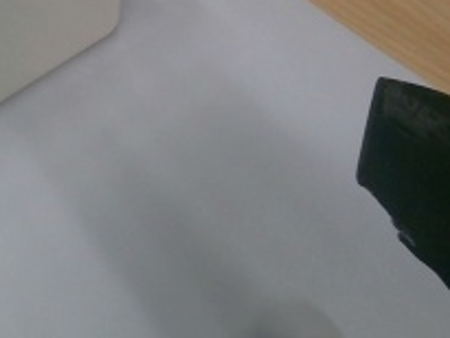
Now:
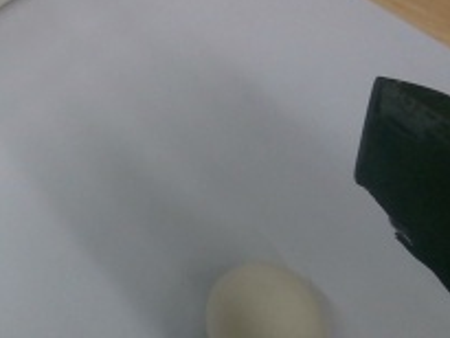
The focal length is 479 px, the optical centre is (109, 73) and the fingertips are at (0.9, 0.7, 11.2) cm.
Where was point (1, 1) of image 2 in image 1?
[67, 55]
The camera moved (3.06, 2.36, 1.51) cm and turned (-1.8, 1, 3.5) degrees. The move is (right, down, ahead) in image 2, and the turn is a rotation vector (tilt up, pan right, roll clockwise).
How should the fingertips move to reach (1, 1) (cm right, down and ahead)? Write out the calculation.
Same point in image 1: (67, 55)
Lens distortion: small
Without the rotation = (67, 55) rotated by (1.8, -1, -3.5) degrees = (57, 43)
Parallax in x = 57 - 1 = 56 px
Pixels from centre = 57 - 109 = -52 px
Depth = (focal length * move right - pixels from centre * move ahead) / parallax = (479 * 3.06 - (-52) * 1.51) / 56 = (1465.74 - (-78.52)) / 56 = 1544.26 / 56 = 27.6 cm
Right of the camera = (x - centre x) * depth / focal length = (1 - 109) * 27.6 / 479 = -6.2 cm
Down from the camera = (y - centre y) * depth / focal length = (1 - 73) * 27.6 / 479 = -4.1 cm
Offset = (right, down, depth) - fingertips = (-6.2, -4.1, 27.6) - (0.9, 0.7, 11.2) = (-7.1, -4.8, 16.4) cm
Would the fingertips close on that exact spot? no
